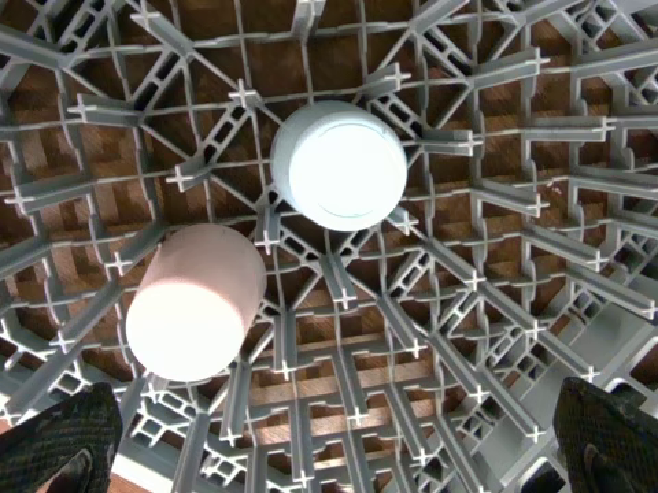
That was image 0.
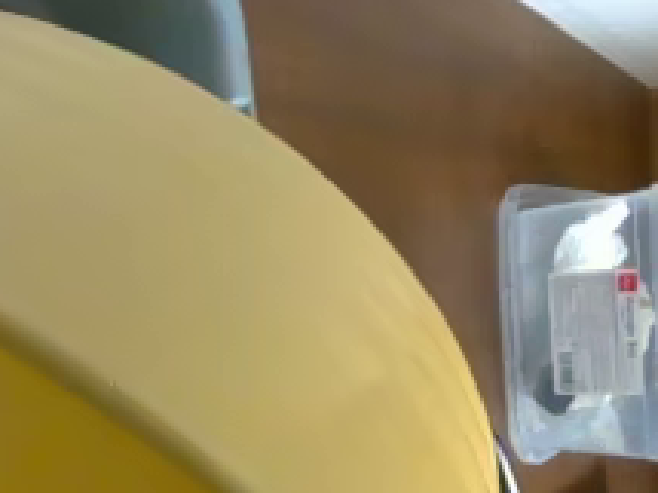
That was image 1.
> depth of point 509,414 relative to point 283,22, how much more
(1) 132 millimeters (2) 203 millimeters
2
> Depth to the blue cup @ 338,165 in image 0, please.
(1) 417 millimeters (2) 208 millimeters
2
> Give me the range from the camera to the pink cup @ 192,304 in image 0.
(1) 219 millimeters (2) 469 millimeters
1
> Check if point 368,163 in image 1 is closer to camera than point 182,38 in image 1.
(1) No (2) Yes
1
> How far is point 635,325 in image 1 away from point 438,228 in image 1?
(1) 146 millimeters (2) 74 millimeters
1
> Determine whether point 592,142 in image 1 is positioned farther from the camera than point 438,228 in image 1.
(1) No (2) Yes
2
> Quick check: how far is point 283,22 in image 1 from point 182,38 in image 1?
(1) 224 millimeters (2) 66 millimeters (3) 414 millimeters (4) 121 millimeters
1
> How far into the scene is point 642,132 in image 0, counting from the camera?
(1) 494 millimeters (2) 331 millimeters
2
